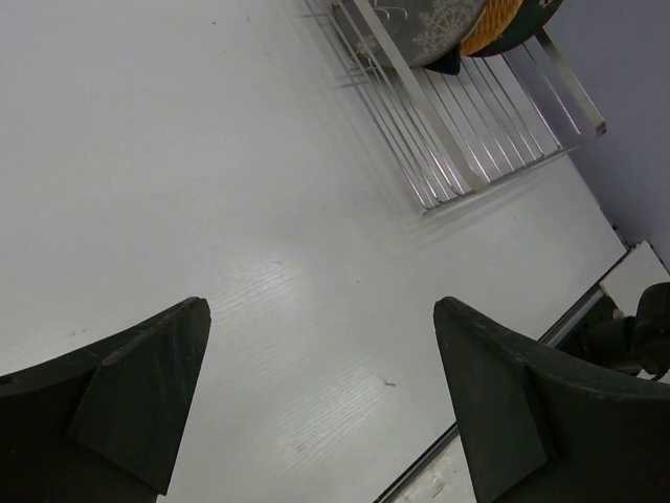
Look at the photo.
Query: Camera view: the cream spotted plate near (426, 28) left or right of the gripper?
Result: right
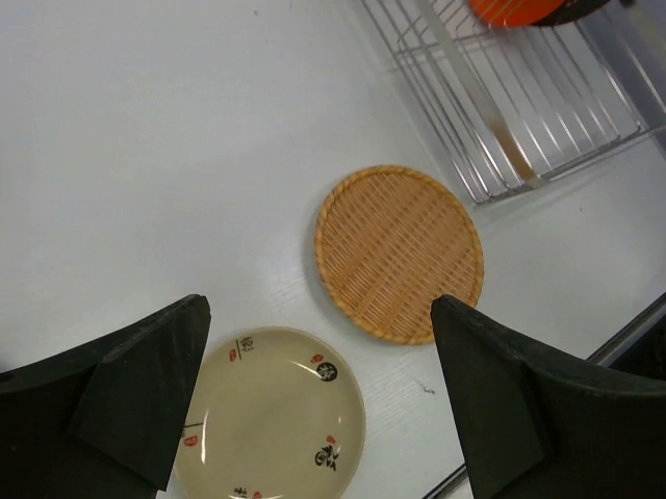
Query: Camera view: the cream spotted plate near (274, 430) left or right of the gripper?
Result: left
